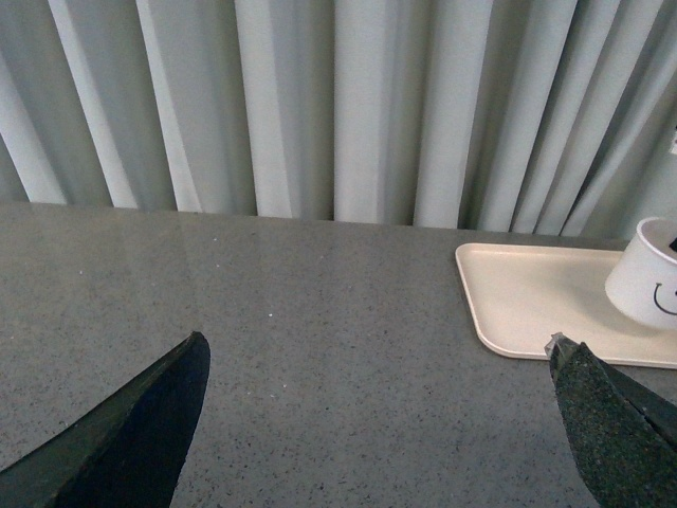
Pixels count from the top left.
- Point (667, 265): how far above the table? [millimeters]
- It's 111 millimeters up.
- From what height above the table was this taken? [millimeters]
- The camera is at 304 millimeters.
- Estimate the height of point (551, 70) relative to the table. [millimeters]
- It's 240 millimeters up.
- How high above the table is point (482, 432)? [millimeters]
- Its height is 0 millimeters.
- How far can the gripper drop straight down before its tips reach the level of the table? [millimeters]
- The tips are 233 millimeters up.
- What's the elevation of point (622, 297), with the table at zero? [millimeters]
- It's 63 millimeters up.
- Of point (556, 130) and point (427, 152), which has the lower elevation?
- Point (427, 152) is lower.
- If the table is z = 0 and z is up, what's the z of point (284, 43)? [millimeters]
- Its height is 260 millimeters.
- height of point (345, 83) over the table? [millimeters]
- It's 213 millimeters up.
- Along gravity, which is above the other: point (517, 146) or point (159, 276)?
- Point (517, 146) is higher.
